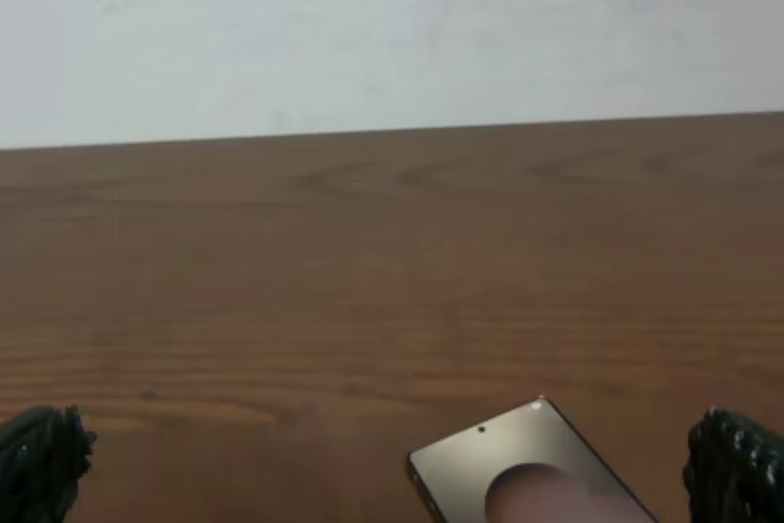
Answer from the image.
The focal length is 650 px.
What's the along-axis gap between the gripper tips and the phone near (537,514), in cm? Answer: About 11 cm
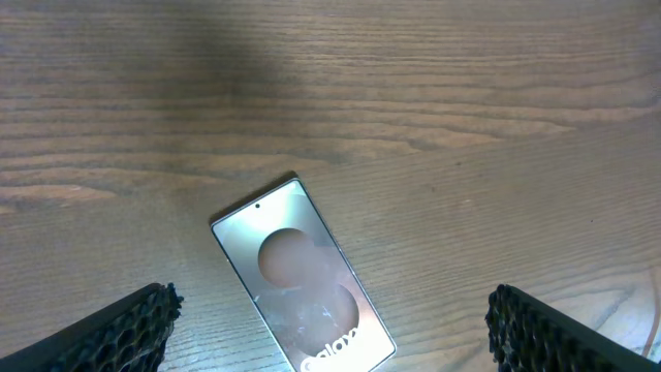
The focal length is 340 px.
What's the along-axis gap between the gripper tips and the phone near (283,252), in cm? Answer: About 14 cm
